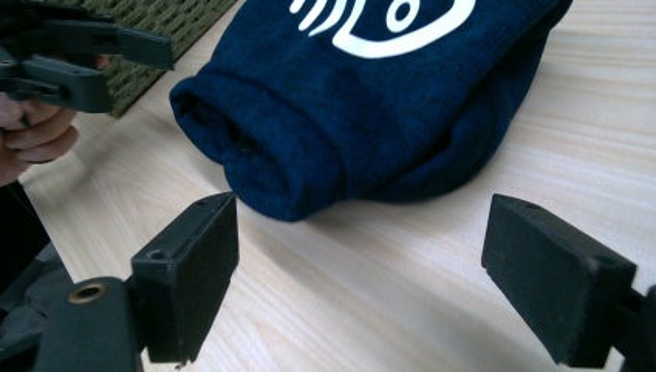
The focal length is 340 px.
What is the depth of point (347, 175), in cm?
13.9
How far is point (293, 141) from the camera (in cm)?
15.0
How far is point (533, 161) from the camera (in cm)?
15.6
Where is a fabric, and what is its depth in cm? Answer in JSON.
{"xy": [351, 98], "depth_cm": 15.8}
